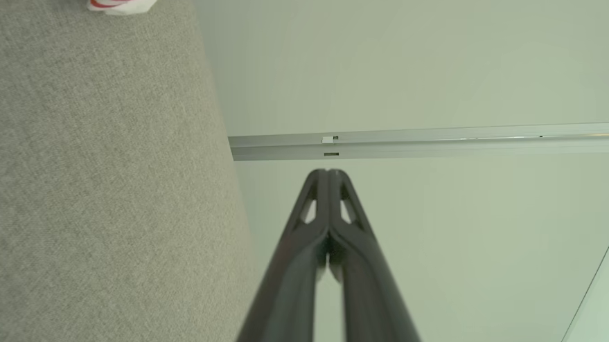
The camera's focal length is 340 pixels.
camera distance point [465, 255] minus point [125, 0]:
745 mm
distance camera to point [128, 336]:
224 mm
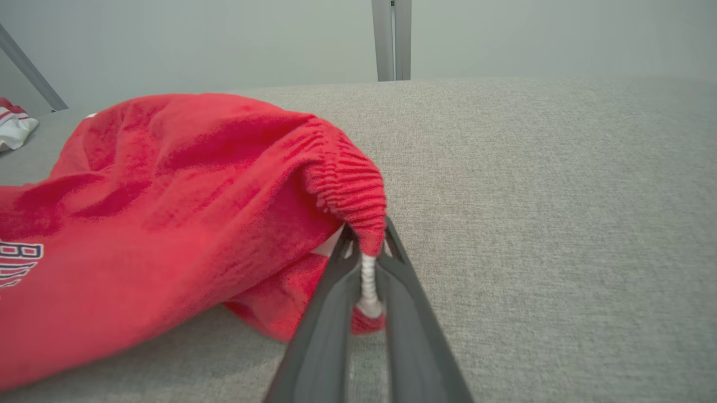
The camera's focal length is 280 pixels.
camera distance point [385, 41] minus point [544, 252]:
427 mm
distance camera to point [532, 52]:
535 mm
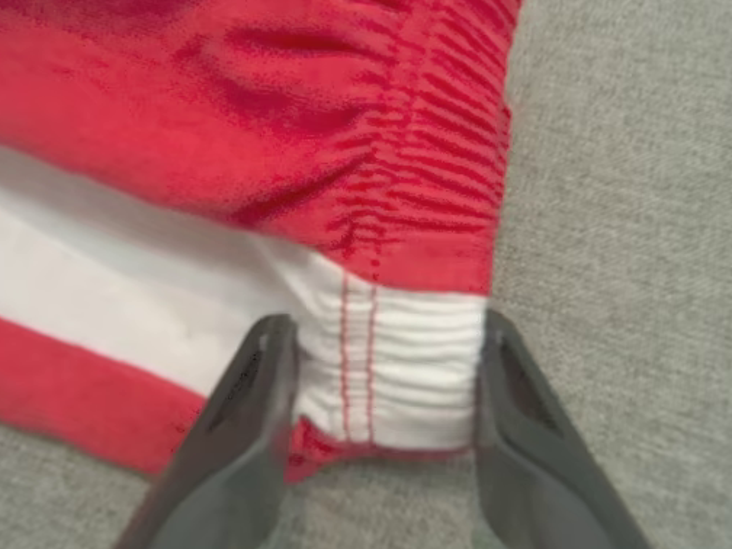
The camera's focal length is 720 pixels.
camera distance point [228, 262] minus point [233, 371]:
23 mm
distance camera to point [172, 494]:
75 mm
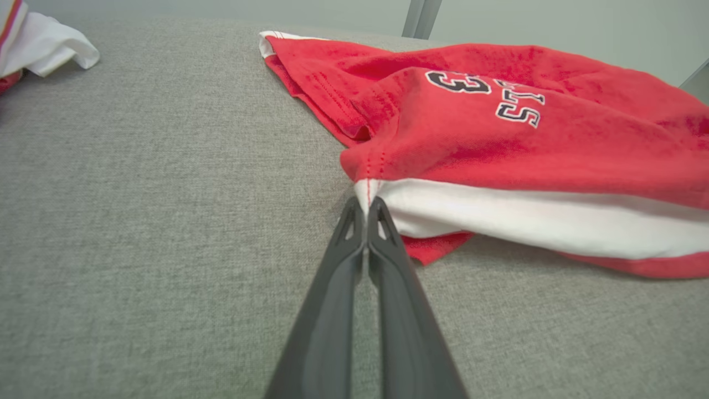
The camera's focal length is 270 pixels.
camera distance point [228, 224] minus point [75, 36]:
-42 mm
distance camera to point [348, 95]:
180 mm
